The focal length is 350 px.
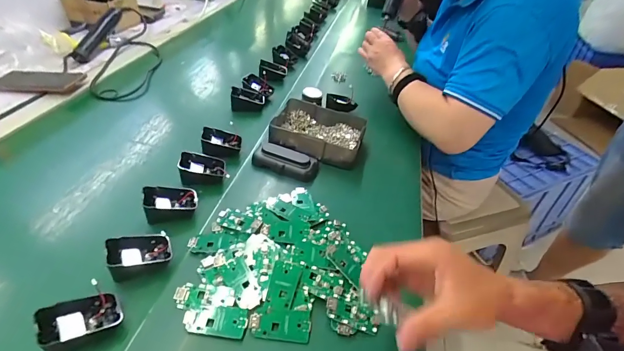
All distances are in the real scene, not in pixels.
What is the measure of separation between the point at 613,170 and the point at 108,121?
3.863 ft

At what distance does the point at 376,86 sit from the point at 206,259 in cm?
85.6

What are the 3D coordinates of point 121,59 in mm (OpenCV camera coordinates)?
(-494, -301, 910)

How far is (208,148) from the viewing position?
1.932 feet

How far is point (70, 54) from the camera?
2.689ft

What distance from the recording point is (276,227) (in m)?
0.464

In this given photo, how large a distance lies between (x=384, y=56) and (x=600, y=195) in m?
0.680

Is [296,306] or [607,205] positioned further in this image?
[607,205]

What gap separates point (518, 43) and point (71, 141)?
2.747ft

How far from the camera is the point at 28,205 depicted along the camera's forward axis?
2.080ft

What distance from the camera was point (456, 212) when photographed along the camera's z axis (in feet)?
2.877

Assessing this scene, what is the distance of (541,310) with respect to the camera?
12.27 inches

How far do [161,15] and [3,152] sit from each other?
702 mm

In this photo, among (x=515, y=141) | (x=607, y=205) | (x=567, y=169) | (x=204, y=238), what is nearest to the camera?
(x=204, y=238)

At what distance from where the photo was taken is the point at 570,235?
985 millimetres

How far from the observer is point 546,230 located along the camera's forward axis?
1.472 metres

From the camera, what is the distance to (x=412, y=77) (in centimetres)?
70.3

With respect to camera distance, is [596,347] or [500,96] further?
[500,96]

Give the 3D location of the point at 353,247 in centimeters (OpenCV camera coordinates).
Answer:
(5.5, 9.7, 46.9)

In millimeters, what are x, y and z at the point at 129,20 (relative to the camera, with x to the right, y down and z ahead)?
(-525, -447, 1009)

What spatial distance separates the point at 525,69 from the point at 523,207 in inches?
20.35

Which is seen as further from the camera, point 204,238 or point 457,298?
point 204,238

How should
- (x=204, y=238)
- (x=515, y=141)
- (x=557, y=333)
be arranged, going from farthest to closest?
(x=515, y=141)
(x=204, y=238)
(x=557, y=333)
